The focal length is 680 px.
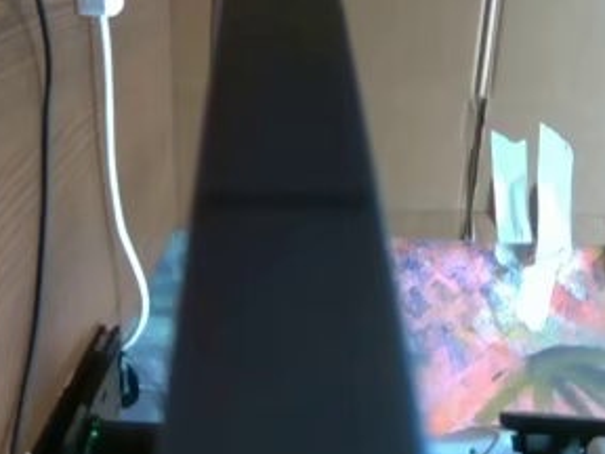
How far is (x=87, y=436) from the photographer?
1.700 ft

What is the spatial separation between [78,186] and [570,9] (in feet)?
2.32

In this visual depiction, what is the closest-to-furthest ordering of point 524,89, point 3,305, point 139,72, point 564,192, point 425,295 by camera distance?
point 3,305
point 139,72
point 524,89
point 564,192
point 425,295

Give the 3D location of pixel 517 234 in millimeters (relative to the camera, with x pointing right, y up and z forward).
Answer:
(325, -10, 1050)

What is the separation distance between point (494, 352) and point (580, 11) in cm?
54.1

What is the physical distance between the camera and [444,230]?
104.5 centimetres

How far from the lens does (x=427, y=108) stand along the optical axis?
3.180 feet

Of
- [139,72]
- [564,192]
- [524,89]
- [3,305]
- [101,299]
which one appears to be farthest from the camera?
[564,192]

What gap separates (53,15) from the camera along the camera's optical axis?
0.47m

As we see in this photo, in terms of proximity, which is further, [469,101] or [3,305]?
[469,101]

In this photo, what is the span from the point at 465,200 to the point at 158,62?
0.49m

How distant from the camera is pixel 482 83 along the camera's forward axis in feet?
3.14

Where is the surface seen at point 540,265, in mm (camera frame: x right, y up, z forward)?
(366, -59, 1073)

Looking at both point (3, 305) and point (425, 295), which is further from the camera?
point (425, 295)

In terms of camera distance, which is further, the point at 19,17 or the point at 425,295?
the point at 425,295

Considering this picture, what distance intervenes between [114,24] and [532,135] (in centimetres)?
62.0

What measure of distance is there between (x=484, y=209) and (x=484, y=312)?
17.8 centimetres

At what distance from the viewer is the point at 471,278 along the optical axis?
1081 millimetres

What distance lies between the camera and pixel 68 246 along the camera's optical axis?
534mm

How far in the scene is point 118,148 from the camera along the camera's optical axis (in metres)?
0.67

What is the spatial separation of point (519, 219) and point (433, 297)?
0.588ft

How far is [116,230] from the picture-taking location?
0.67 m

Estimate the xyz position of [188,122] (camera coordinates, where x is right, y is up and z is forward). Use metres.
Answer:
(-0.165, 0.150, 0.971)
